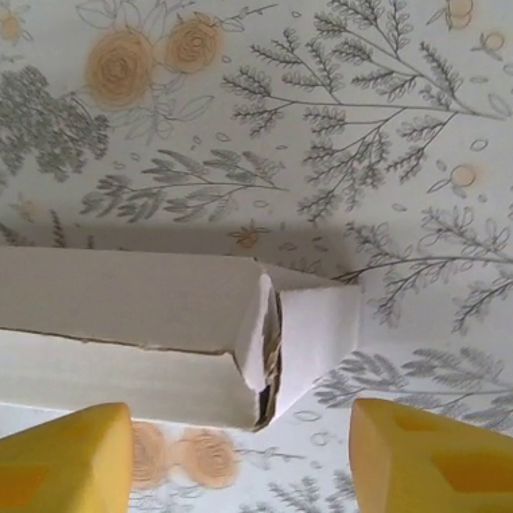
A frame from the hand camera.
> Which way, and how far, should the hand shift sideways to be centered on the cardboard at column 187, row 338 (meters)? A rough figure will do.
0.01 meters to the left
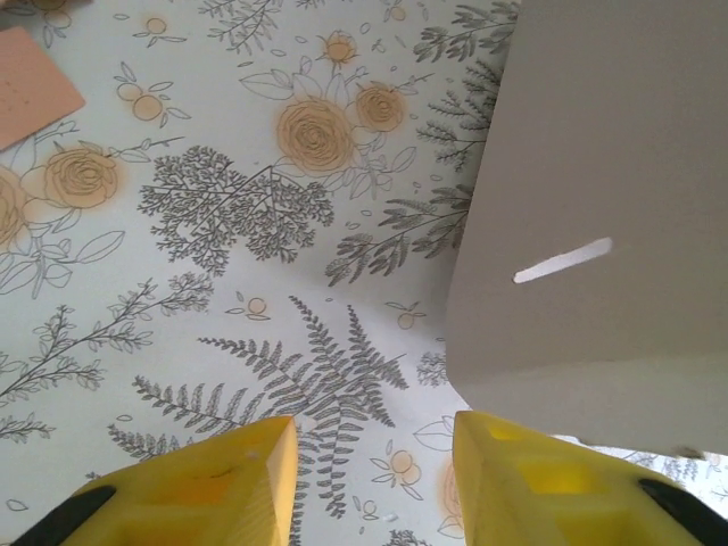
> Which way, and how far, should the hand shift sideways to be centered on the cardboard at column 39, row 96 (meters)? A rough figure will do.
0.14 meters to the left
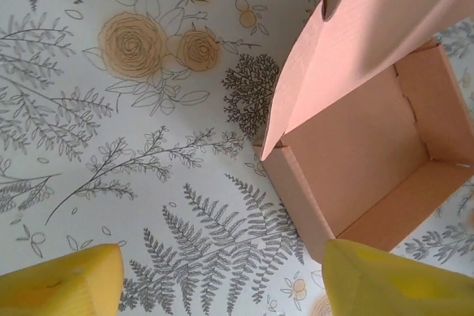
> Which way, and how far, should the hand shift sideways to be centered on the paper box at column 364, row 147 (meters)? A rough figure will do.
0.12 meters to the right
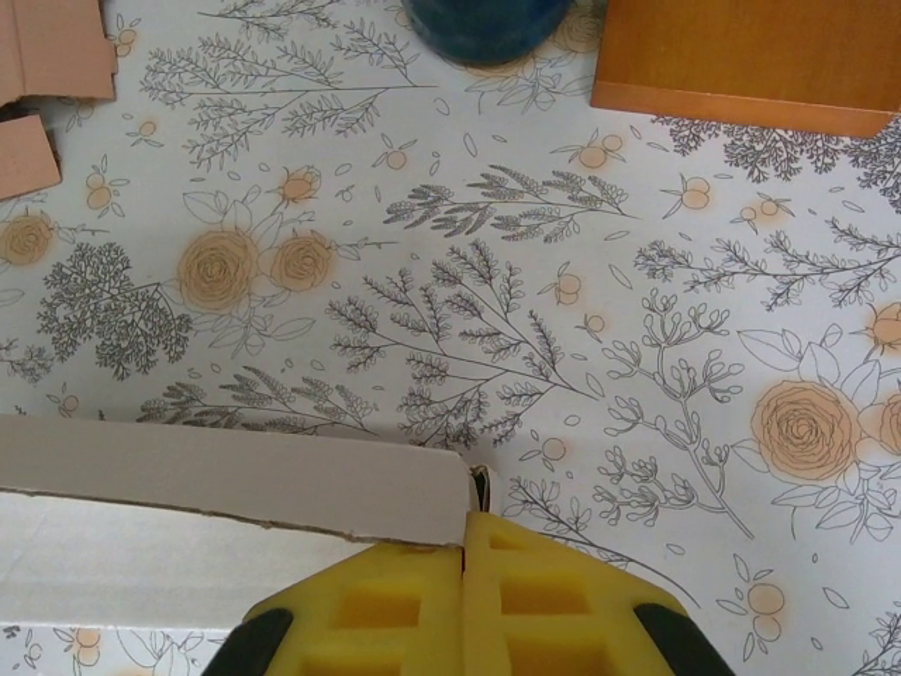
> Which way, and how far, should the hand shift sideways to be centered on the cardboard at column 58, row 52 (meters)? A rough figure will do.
0.20 meters to the left
